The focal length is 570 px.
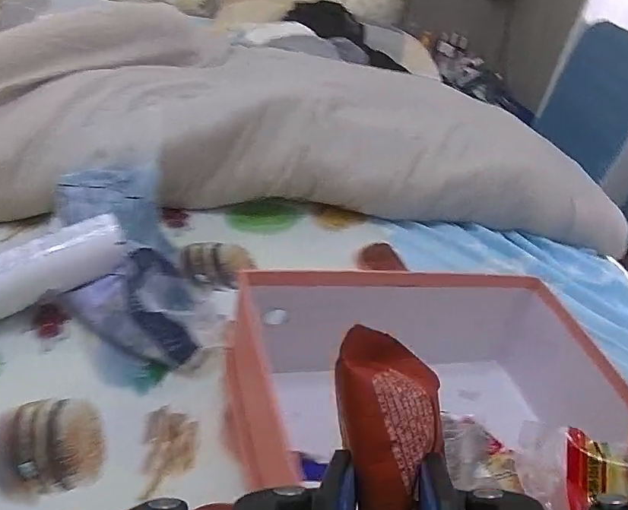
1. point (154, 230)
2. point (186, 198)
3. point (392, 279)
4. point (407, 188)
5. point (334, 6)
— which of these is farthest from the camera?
point (334, 6)

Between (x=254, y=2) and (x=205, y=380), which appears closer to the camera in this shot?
(x=205, y=380)

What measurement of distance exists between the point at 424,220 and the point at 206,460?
1.678ft

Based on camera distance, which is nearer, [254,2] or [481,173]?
[481,173]

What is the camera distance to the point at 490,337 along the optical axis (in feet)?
1.90

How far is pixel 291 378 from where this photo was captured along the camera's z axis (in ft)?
1.73

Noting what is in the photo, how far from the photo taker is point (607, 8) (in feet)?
5.31

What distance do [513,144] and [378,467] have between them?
0.86 meters

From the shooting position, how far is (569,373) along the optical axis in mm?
497

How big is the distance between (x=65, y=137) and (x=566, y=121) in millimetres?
1593

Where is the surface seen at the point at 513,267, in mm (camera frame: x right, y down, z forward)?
(278, 14, 764)

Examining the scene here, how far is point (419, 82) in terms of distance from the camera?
112.1cm

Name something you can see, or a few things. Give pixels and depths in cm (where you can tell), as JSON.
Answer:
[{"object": "pink box", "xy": [254, 388]}, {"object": "red snack pouch", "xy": [390, 419], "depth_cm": 13.5}]

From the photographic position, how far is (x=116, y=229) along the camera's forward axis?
0.53 m

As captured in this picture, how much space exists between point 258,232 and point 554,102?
4.751ft

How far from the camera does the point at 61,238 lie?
20.05 inches

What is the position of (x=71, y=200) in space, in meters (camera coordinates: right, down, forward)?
(-0.274, -0.068, 0.599)

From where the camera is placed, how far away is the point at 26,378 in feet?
1.49
